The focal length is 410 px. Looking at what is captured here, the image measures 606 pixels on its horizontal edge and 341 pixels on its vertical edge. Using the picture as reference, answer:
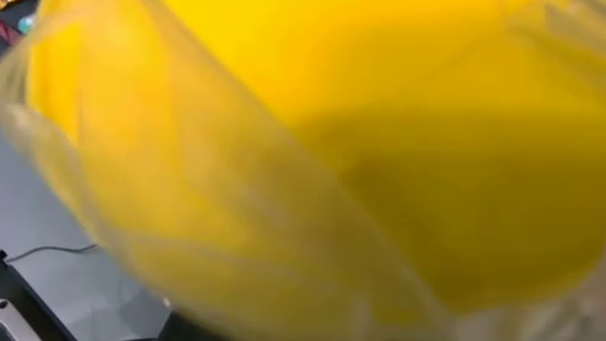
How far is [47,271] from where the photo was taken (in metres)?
1.243

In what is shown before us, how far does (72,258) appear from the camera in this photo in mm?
1260

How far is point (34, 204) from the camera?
134.7 cm

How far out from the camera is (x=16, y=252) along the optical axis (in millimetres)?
1266

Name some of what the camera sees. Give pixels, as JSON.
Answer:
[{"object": "thin cable", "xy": [44, 248]}]
